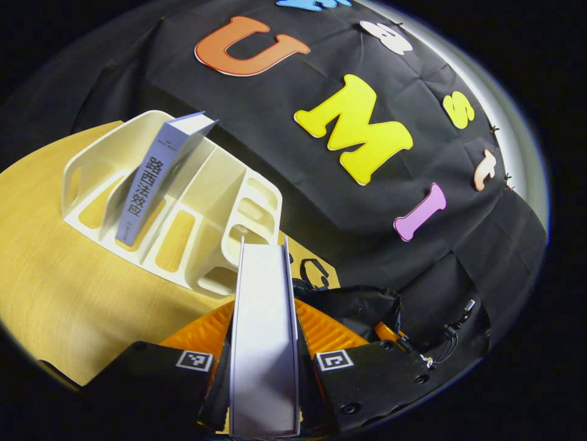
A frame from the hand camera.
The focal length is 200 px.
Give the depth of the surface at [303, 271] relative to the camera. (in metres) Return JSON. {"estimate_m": 0.646}
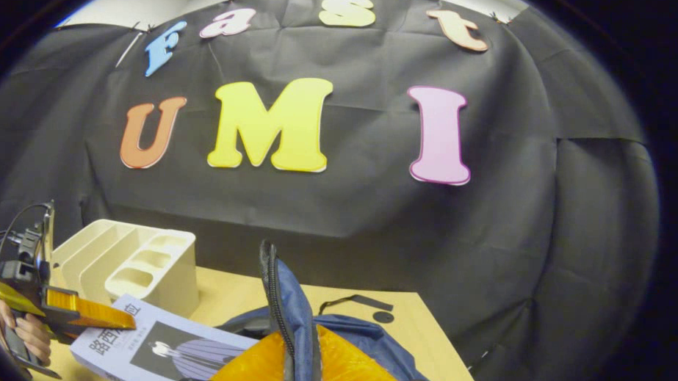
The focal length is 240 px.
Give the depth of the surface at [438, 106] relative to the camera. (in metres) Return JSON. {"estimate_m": 0.577}
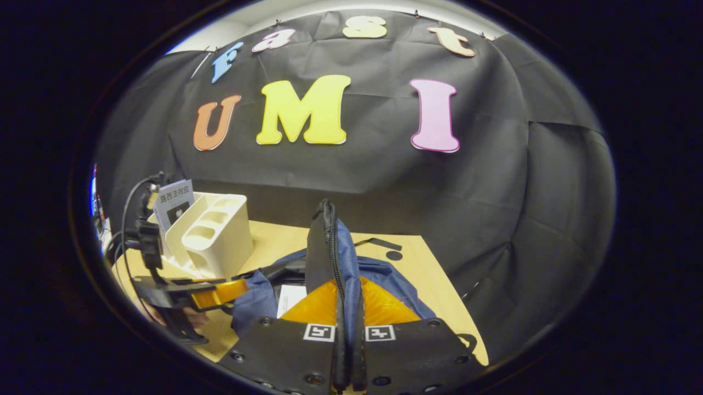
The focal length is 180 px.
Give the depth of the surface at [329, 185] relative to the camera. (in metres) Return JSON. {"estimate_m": 0.617}
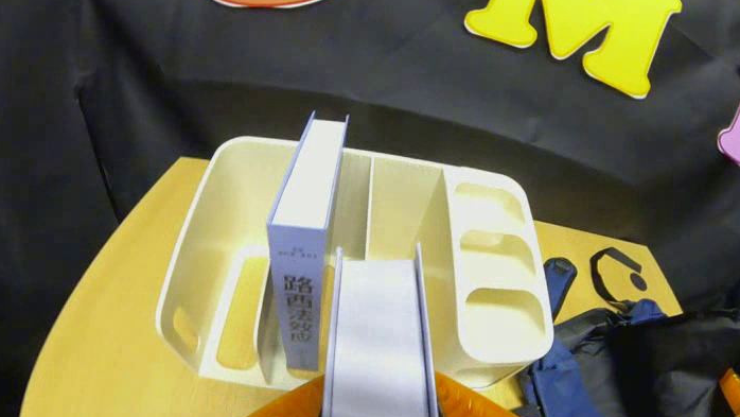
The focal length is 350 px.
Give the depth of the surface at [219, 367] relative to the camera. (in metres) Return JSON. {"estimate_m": 0.287}
